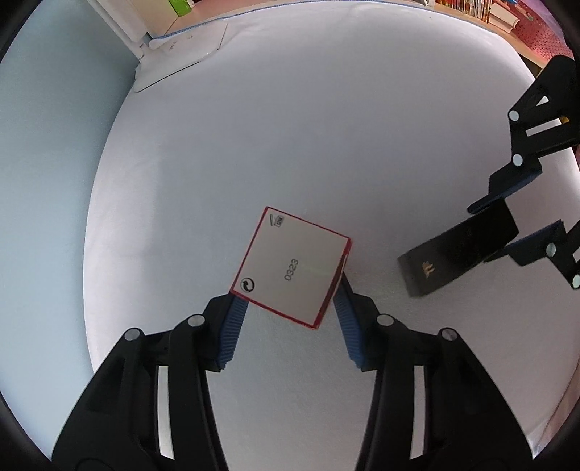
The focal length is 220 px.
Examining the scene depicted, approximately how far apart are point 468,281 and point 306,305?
0.430ft

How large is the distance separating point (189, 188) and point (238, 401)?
179mm

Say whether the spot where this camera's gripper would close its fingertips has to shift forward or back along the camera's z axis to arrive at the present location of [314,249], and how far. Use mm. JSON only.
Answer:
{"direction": "back", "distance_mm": 42}

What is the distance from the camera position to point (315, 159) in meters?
0.16

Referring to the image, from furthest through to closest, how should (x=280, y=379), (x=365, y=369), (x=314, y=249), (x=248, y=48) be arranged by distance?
1. (x=248, y=48)
2. (x=280, y=379)
3. (x=314, y=249)
4. (x=365, y=369)

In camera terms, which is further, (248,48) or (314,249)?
(248,48)

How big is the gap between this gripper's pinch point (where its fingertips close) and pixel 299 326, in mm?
33

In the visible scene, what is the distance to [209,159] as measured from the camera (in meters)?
0.18

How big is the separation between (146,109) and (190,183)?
15.4 cm

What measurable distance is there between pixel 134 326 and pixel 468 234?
0.29 meters

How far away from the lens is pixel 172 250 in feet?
0.54

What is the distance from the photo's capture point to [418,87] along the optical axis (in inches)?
6.30

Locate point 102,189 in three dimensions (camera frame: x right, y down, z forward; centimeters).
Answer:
(-23.3, -4.5, 20.1)

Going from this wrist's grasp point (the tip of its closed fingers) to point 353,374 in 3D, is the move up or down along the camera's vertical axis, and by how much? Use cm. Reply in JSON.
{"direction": "down", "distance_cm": 6.6}

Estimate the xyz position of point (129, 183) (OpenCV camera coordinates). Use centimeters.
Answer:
(-17.3, -4.5, 19.1)

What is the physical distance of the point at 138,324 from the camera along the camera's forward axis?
6.22 inches

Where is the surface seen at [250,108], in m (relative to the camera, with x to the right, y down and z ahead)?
(-0.037, -0.107, 0.181)

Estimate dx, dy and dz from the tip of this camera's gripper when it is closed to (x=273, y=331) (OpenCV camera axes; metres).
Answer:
(-0.011, 0.037, 0.010)

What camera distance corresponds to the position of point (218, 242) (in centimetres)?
16.0

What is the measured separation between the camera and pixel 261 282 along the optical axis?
8.7 cm

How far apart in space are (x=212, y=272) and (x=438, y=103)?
24.7 cm

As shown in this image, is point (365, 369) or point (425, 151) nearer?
point (365, 369)

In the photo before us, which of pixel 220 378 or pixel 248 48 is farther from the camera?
pixel 248 48

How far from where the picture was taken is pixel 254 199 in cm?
16.1

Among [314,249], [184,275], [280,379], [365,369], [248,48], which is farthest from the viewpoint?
[248,48]

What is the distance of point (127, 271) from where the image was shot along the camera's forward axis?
170 millimetres

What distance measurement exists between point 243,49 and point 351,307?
289 mm
